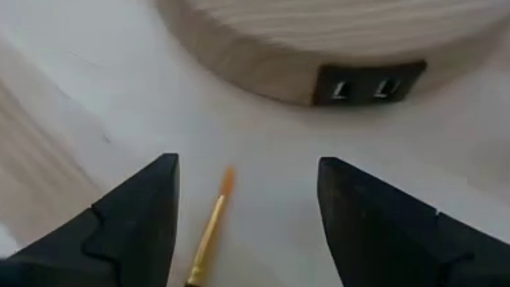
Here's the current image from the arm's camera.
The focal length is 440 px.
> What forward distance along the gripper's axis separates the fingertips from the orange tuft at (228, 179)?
18 mm
